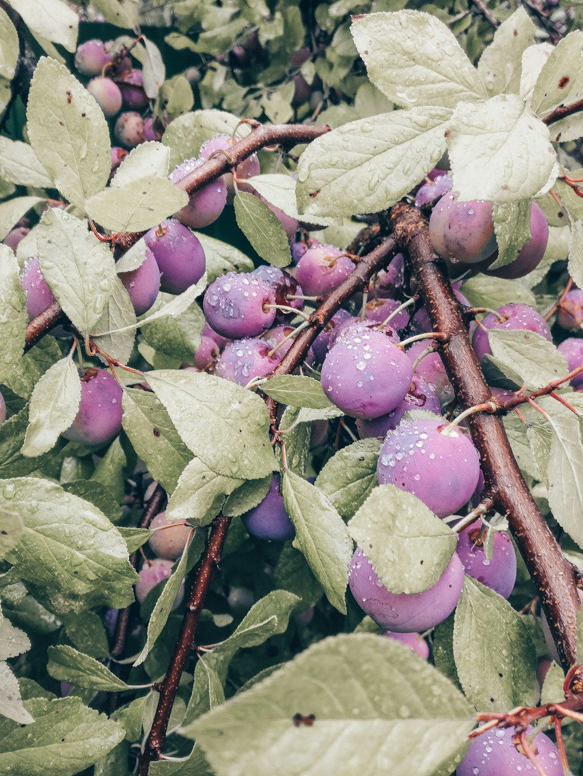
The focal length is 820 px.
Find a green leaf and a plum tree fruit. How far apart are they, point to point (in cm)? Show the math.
Green leaf: at (370, 162), depth ~ 26.7 cm
Plum tree fruit: at (405, 602), depth ~ 24.8 cm
Offset across the image ~ 13.9 cm
Depth offset = 26.7 - 24.8 = 1.9 cm
Straight-line distance = sqrt(offset across the image**2 + depth offset**2) = sqrt(13.9**2 + 1.9**2) = 14.0 cm
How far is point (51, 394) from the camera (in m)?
0.262
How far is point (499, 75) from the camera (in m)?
0.309
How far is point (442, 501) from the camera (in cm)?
25.4
